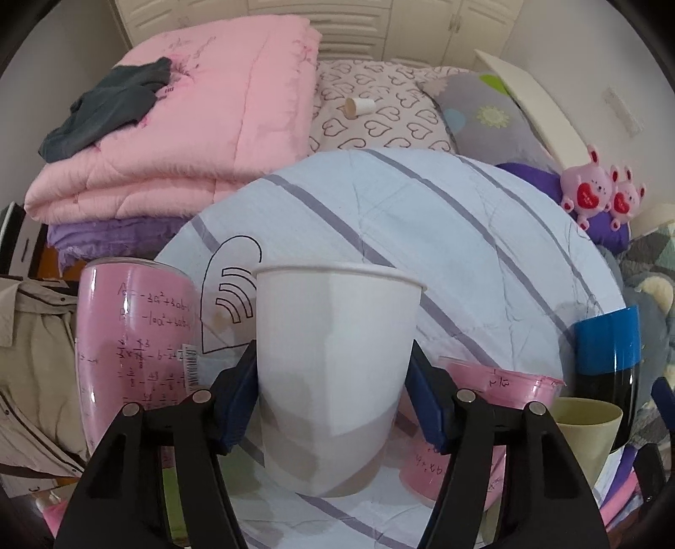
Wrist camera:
**Question:** Which one is less deep in the scene, the point at (x=325, y=461) or the point at (x=385, y=220)?
**Answer:** point at (x=325, y=461)

**Question:** Determine whether the point at (x=492, y=92) or the point at (x=200, y=245) is closer to the camera.
**Answer:** point at (x=200, y=245)

**Question:** How far is the point at (x=492, y=92) to the point at (x=385, y=220) in inches? Digits only.
**Answer:** 40.2

**Question:** So how far away from us is the point at (x=393, y=152) in this picture in inches? Digits only.
**Answer:** 7.2

**Question:** Which has the lower depth value, the point at (x=348, y=293) or the point at (x=387, y=64)?
**Answer:** point at (x=348, y=293)

**Question:** Tell me how far it is between the point at (x=325, y=461) and the point at (x=348, y=293). Give it in inches. Digits only.
**Answer:** 2.4

